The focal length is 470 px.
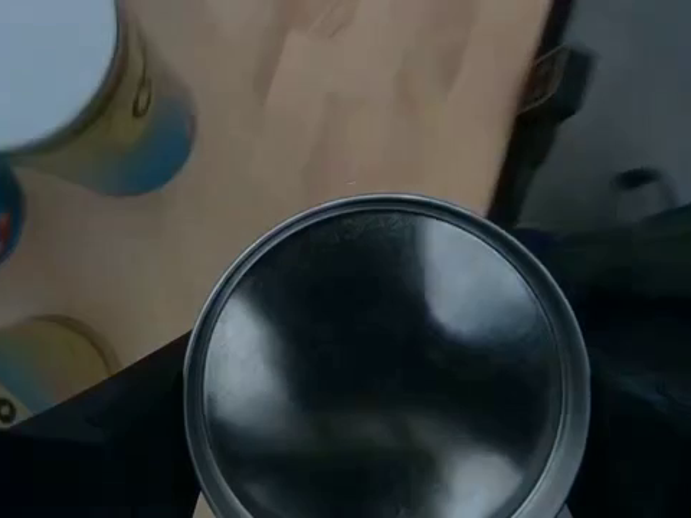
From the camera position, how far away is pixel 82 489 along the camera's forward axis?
0.051 metres

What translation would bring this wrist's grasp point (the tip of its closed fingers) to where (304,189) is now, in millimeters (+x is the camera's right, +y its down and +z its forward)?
(-41, -76, 263)

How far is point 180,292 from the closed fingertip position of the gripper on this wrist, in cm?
14.1

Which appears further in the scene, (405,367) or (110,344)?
(110,344)

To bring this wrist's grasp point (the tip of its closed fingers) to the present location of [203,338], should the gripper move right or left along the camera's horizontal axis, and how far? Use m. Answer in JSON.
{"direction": "left", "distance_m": 0.032}

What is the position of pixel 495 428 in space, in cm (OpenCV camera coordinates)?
(2.5, 2.8, 7.6)

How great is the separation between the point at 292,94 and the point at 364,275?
0.320m

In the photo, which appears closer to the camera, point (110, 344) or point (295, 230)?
point (295, 230)

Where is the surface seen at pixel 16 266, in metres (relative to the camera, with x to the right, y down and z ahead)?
(-0.154, 0.004, 0.213)

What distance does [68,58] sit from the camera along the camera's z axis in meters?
0.122

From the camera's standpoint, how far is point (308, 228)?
0.277 feet

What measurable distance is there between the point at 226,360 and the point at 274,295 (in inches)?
0.54

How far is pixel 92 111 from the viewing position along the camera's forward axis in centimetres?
12.5

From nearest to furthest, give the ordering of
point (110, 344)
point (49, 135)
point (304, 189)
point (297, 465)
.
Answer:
point (297, 465) < point (49, 135) < point (110, 344) < point (304, 189)

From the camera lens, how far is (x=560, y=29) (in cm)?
39.8

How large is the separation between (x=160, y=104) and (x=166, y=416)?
0.425 ft

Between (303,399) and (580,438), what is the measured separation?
0.045 m

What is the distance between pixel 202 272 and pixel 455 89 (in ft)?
0.892

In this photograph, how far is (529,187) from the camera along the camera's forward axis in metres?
0.396

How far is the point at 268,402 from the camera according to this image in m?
0.078

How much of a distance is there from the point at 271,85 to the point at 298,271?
321 mm

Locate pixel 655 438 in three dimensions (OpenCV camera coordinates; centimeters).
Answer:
(4.3, 2.5, 6.5)

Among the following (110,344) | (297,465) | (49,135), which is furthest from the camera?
(110,344)

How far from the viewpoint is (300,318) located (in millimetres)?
81

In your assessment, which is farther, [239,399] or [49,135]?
[49,135]

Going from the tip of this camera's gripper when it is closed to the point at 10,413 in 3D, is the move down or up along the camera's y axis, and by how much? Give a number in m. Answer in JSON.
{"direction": "down", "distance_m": 0.027}

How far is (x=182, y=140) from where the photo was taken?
7.93 inches
